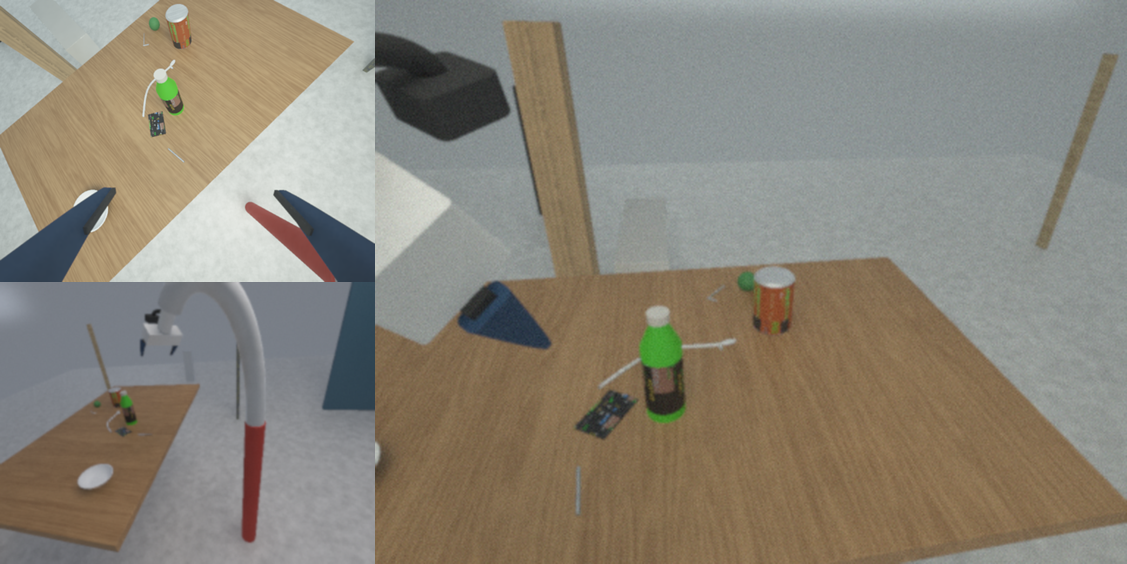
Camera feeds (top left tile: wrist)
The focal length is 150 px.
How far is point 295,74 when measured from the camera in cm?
47.9

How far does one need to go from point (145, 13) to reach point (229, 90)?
52.6 cm

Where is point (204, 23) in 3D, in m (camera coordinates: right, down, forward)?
(0.068, -0.461, 0.584)

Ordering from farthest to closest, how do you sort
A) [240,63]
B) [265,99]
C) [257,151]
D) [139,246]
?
[257,151] > [240,63] > [265,99] > [139,246]

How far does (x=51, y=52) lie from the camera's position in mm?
1131

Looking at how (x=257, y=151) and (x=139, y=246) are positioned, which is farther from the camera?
(x=257, y=151)

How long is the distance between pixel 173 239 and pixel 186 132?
1055 mm

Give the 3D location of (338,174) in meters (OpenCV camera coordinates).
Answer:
(1.131, 0.253, 1.111)

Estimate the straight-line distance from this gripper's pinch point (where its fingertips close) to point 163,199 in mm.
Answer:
377

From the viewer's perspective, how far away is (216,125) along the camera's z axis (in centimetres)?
47.6

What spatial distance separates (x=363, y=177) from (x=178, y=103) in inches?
59.46

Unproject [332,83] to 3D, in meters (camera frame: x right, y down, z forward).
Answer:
(1.253, -0.501, 1.285)

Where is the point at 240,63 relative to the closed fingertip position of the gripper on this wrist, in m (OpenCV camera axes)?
(0.180, -0.306, 0.416)

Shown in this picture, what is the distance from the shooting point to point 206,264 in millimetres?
1092

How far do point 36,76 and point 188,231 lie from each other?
249.3 centimetres

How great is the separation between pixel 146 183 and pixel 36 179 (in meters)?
0.41

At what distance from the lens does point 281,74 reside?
1.591 feet

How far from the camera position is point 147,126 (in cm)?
51.0

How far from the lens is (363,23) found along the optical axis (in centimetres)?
137.9

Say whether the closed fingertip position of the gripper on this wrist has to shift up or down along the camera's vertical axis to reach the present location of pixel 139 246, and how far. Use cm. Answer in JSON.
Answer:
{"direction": "down", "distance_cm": 26.5}

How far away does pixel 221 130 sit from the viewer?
18.46 inches

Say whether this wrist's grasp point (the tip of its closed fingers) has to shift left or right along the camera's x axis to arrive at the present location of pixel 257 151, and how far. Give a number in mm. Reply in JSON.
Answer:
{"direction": "right", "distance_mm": 579}

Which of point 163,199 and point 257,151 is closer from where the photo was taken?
point 163,199

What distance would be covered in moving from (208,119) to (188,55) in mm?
273

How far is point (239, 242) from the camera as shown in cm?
109.7

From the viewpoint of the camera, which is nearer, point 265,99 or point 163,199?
point 163,199

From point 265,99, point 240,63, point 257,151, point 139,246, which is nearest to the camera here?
point 139,246
